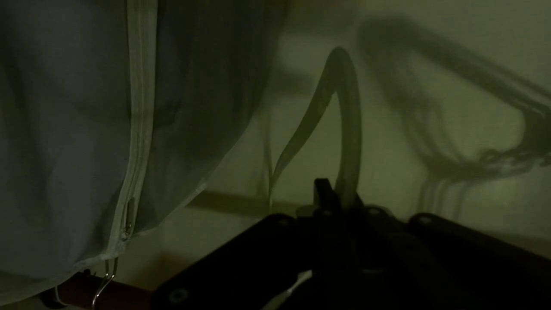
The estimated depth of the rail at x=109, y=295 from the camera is 31.4 cm.
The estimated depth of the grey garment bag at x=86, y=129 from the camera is 22.2 cm.
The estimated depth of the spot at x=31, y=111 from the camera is 18.9 cm.
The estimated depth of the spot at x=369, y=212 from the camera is 12.6 cm.
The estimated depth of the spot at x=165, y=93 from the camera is 28.1 cm.
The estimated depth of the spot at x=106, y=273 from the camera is 31.4 cm.
